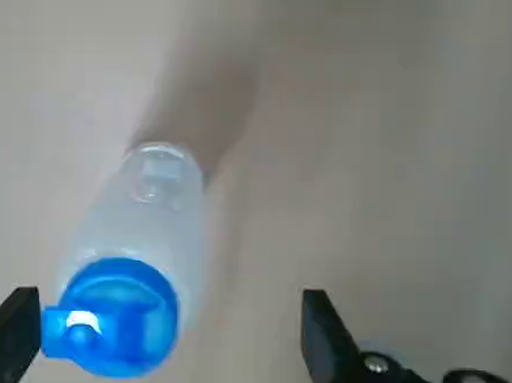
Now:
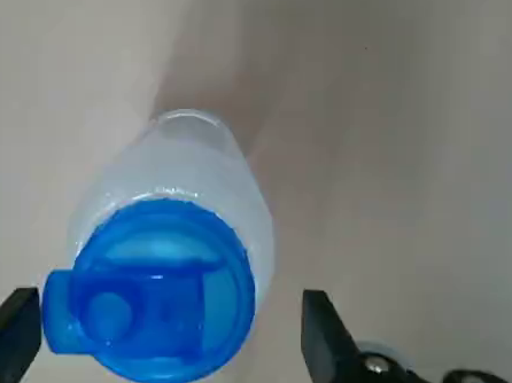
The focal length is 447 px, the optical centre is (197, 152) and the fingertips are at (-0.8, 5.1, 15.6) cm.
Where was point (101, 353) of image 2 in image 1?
[78, 358]
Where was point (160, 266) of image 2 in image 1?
[118, 306]
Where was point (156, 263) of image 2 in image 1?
[115, 304]
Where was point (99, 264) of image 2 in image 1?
[76, 304]
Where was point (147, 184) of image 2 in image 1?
[112, 242]
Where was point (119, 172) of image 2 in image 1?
[94, 227]
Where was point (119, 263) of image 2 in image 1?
[90, 304]
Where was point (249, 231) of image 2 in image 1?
[182, 279]
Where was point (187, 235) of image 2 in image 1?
[136, 287]
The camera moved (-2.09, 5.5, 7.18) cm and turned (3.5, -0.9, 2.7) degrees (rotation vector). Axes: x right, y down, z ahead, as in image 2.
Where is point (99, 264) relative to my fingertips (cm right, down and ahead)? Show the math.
In image 1: (76, 304)
Lens distortion: small
Without the rotation = (76, 304) rotated by (-3.5, 0.9, -2.7) degrees = (89, 340)
Shift in y = 340 - 264 = 76 px
Pixels from centre = 340 - 152 = 188 px
Depth = (focal length × move down - pixels from centre × move ahead) / shift = (447 × 5.5 - 188 × 7.18) / 76 = (2458.5 - 1349.84) / 76 = 1108.66 / 76 = 14.6 cm
Right of the camera = (x - centre x) × depth / focal length = (99 - 197) × 14.6 / 447 = -3.2 cm
Down from the camera = (y - centre y) × depth / focal length = (264 - 152) × 14.6 / 447 = 3.7 cm
From the fingertips = (right, down, depth) - fingertips = (-3.2, 3.7, 14.6) - (-0.8, 5.1, 15.6) = (-2.4, -1.4, -1.0) cm
Between the fingers? maybe
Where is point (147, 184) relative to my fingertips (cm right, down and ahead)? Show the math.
In image 1: (112, 242)
Lens distortion: small
Without the rotation = (112, 242) rotated by (-3.5, 0.9, -2.7) degrees = (123, 274)
Shift in y = 274 - 184 = 90 px
Pixels from centre = 274 - 152 = 122 px
Depth = (focal length × move down - pixels from centre × move ahead) / shift = (447 × 5.5 - 122 × 7.18) / 90 = (2458.5 - 875.96) / 90 = 1582.54 / 90 = 17.6 cm
Right of the camera = (x - centre x) × depth / focal length = (147 - 197) × 17.6 / 447 = -2.0 cm
Down from the camera = (y - centre y) × depth / focal length = (184 - 152) × 17.6 / 447 = 1.3 cm
From the fingertips = (right, down, depth) - fingertips = (-2.0, 1.3, 17.6) - (-0.8, 5.1, 15.6) = (-1.2, -3.8, 2.0) cm
Between the fingers? no
